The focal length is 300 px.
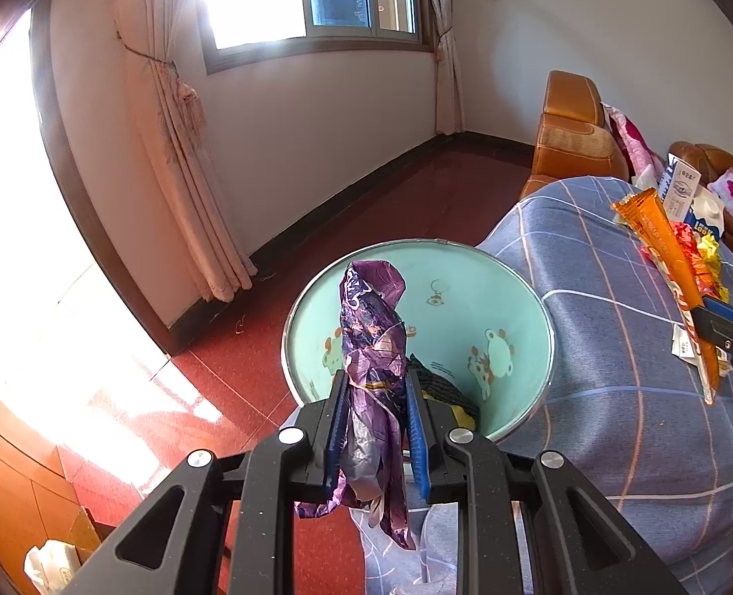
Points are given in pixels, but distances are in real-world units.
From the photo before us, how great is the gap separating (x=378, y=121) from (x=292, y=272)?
1039mm

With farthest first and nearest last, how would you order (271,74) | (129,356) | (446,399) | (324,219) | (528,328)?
(324,219) → (129,356) → (271,74) → (446,399) → (528,328)

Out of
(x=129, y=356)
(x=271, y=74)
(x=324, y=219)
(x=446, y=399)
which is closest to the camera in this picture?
(x=446, y=399)

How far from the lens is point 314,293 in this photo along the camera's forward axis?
0.888 feet

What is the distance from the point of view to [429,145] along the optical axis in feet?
7.017

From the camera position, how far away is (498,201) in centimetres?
162.1

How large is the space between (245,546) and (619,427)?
22.6 centimetres

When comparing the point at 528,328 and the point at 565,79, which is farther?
the point at 565,79

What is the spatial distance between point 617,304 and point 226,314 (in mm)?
1184

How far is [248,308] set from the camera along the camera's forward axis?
44.00 inches

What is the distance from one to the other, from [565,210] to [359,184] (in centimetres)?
144.3

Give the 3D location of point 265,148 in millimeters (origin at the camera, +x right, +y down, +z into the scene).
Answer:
(-398, -580, 1037)

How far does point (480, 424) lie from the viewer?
33.7cm

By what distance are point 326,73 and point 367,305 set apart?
1415 mm

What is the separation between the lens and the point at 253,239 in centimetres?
116.5

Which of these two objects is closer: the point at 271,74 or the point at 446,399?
the point at 446,399

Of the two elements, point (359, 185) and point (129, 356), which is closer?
point (129, 356)

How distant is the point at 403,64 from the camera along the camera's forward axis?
1509 mm

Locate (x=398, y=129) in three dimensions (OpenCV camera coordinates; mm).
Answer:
(200, -1097, 1759)

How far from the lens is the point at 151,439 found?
736 millimetres

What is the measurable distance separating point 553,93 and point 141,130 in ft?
5.332

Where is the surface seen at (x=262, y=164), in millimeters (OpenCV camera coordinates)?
(-408, -520, 1058)

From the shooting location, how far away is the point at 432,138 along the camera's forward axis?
7.115ft
